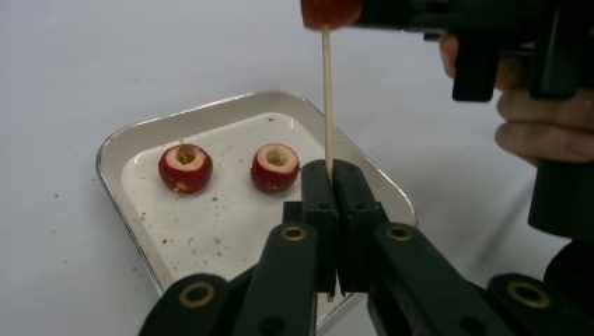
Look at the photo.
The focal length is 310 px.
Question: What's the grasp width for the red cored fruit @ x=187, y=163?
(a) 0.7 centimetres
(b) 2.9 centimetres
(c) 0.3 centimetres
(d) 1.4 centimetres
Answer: b

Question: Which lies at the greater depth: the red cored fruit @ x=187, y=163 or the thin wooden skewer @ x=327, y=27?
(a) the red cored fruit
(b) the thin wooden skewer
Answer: a

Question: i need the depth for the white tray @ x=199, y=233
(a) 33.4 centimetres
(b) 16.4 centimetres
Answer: b

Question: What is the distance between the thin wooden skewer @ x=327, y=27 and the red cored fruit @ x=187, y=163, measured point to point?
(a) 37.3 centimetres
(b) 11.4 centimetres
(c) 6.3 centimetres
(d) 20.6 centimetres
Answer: b

